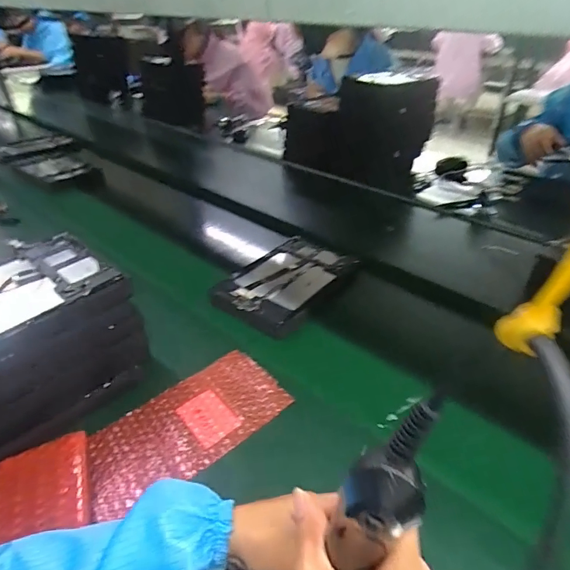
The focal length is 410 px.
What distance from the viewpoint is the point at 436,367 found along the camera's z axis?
71.1 centimetres

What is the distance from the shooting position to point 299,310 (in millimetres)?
629

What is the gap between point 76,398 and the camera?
478 mm

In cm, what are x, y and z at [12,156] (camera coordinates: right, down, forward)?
(-86.1, -40.7, 130.0)

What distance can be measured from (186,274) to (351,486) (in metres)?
0.62

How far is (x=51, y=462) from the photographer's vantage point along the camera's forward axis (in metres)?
0.42

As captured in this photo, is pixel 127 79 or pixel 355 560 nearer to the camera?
pixel 355 560

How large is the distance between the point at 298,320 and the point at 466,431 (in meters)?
0.26

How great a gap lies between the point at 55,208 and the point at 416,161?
977 millimetres

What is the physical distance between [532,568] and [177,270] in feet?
2.10

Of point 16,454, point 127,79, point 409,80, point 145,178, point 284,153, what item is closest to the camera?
point 16,454

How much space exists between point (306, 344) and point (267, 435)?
0.467 feet

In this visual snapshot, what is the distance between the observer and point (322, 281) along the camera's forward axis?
692 mm

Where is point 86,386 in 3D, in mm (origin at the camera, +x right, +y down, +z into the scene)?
(-233, 119, 482)

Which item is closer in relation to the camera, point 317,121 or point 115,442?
point 115,442

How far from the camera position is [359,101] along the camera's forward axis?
3.520 ft

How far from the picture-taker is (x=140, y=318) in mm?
514

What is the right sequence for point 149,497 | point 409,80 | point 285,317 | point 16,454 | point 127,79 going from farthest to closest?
point 127,79 → point 409,80 → point 285,317 → point 16,454 → point 149,497

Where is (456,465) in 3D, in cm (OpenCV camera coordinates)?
(18.5, 19.5, 44.4)

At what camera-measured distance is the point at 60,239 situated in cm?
52.8

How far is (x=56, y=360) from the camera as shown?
1.439ft

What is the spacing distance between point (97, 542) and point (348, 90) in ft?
3.44

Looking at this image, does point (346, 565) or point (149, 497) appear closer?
point (346, 565)
